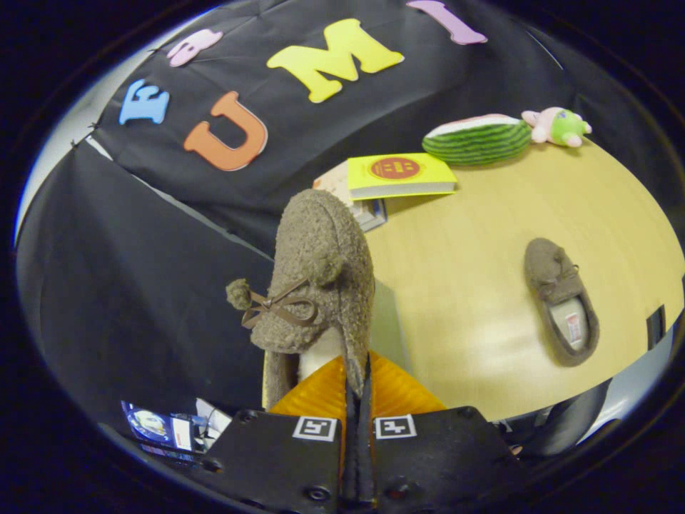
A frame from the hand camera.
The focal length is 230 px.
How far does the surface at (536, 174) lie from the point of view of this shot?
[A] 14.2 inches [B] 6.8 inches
A
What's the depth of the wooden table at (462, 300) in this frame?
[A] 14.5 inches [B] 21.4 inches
A
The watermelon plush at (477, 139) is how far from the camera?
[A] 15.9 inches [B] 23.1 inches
A
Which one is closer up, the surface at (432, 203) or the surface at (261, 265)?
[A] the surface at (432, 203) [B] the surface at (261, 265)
A
